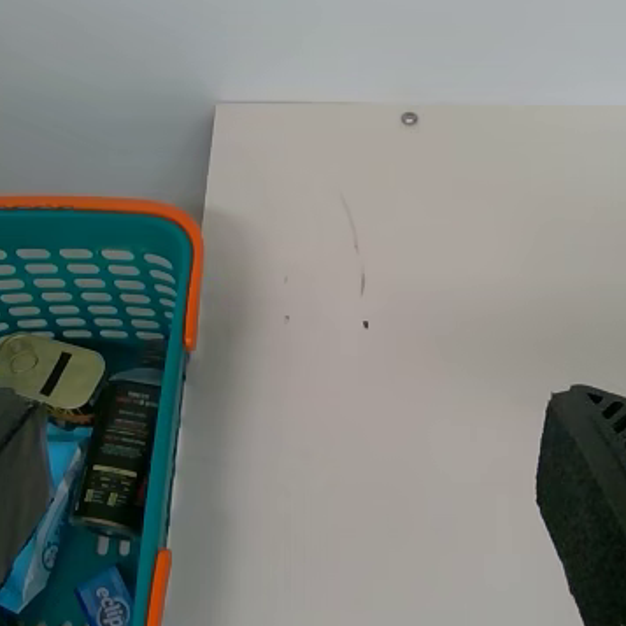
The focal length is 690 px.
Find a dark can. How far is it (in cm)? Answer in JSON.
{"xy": [113, 490], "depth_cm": 51.9}
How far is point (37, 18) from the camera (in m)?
0.525
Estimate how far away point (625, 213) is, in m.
0.550
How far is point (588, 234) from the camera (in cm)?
54.0
